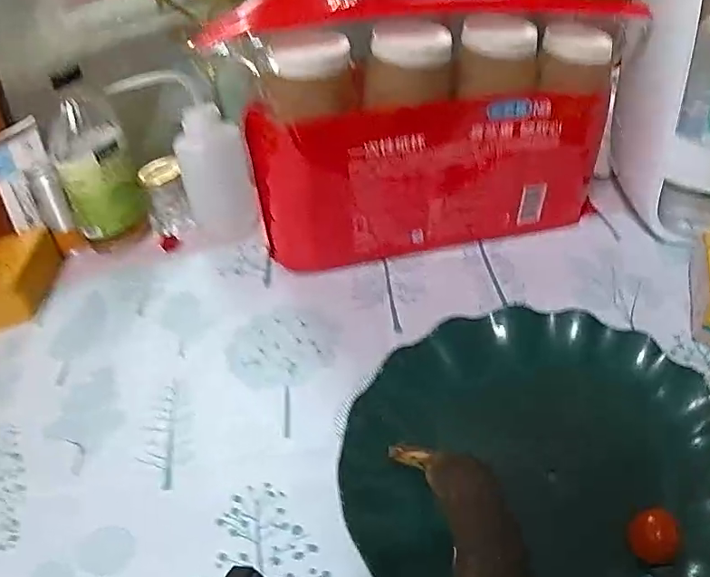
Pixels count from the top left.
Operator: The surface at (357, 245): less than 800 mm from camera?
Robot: Yes.
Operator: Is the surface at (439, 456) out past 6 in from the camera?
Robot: Yes.
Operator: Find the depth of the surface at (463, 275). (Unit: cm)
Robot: Roughly 44.7 cm.
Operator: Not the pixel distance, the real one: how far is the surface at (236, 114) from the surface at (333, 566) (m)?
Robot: The distance is about 0.396 m.
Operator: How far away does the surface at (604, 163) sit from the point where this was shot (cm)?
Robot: That's 55.9 cm.
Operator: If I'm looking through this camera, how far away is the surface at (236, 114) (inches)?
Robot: 19.5 in or so.
